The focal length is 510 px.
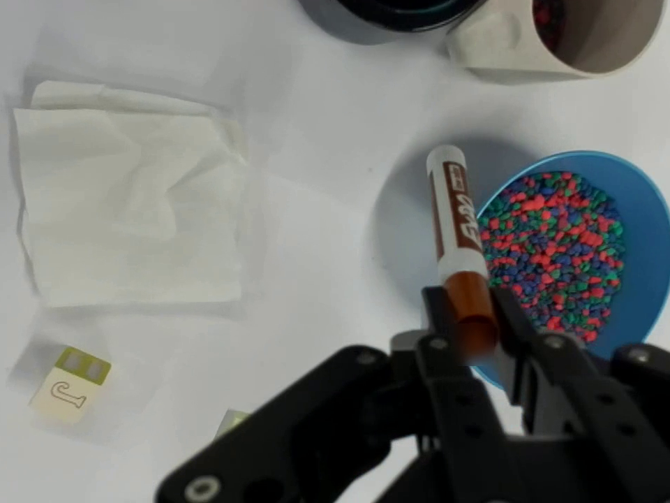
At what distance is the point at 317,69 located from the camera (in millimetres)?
333

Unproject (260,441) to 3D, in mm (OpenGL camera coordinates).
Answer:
(-13, -35, -94)

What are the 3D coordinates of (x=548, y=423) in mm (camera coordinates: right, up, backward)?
(46, -37, -107)

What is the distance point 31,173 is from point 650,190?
0.38 metres

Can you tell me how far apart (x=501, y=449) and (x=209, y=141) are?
0.28m

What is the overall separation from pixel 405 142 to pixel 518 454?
29.3 centimetres

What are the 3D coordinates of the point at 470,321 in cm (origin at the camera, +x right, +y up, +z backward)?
(4.0, -2.1, -14.7)

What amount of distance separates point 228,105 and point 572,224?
9.83 inches

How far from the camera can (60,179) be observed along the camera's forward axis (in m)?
0.32

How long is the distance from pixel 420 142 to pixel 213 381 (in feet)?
0.74

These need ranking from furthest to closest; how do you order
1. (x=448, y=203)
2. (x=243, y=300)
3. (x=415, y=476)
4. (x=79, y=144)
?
(x=243, y=300), (x=79, y=144), (x=448, y=203), (x=415, y=476)

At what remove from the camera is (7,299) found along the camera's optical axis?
1.102 ft

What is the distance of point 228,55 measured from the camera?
321 mm

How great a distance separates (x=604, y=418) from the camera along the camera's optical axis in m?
0.09

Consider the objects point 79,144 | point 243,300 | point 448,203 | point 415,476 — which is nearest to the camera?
point 415,476

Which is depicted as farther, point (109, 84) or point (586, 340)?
point (586, 340)

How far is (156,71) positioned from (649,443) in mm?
316

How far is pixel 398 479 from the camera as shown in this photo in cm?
8.7

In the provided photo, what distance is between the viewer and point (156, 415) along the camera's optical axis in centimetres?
37.7

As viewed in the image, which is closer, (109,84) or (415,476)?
(415,476)

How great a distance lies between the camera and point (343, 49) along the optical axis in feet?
1.09

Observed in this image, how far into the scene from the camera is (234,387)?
0.38m

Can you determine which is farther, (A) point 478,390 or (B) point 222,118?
(B) point 222,118
